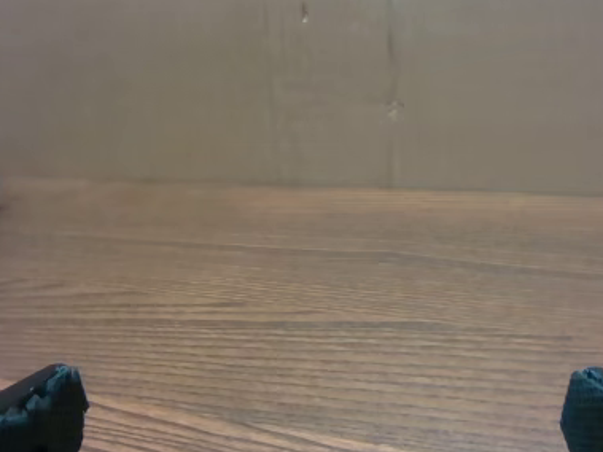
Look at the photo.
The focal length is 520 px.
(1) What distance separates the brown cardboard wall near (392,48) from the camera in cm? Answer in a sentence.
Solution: The brown cardboard wall near (392,48) sits about 57.0cm away.
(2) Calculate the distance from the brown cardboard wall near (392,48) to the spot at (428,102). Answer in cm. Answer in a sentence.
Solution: That's roughly 7.4cm.
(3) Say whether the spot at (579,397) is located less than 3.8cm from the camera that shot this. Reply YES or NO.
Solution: NO
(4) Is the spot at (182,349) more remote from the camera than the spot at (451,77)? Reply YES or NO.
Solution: NO
